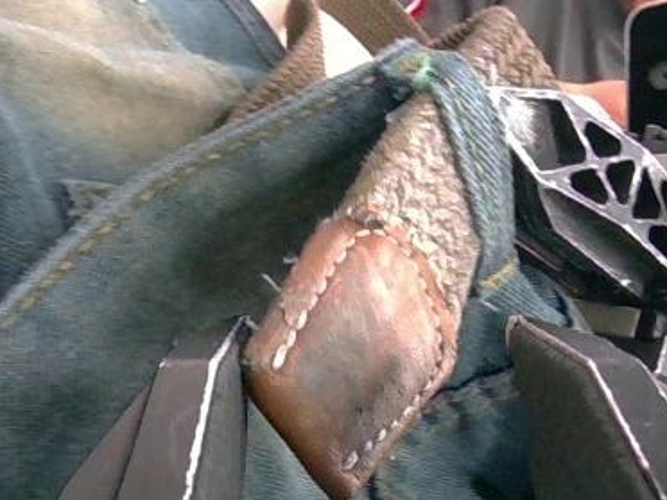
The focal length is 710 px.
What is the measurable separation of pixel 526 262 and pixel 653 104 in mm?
86

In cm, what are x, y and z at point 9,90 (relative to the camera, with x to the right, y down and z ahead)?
(-6.9, -3.4, 15.3)

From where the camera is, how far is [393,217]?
10.4cm

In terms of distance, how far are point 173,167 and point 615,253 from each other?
8.7 cm

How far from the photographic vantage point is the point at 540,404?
0.287ft

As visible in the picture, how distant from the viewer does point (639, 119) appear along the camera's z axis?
0.21 metres

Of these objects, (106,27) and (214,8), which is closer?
(106,27)

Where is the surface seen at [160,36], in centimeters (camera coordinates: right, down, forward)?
(-5.5, -6.8, 23.0)

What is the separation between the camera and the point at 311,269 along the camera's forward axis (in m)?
0.10

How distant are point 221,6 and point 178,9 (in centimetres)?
3.7

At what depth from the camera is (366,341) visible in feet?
0.32

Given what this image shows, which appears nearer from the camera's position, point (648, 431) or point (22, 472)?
point (648, 431)

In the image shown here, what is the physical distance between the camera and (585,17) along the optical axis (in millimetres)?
938

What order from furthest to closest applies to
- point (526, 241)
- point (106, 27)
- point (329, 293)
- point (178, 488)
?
point (106, 27), point (526, 241), point (329, 293), point (178, 488)

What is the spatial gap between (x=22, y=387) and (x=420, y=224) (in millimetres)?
63

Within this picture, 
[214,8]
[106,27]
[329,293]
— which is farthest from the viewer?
[214,8]

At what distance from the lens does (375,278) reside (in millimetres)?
100

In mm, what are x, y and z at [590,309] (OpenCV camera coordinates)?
(59, 13, 163)

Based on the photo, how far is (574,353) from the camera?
0.268 feet

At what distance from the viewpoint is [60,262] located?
11.4 cm

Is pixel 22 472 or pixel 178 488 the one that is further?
pixel 22 472

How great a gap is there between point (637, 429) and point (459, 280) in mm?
45

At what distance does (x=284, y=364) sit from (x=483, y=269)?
0.141 ft
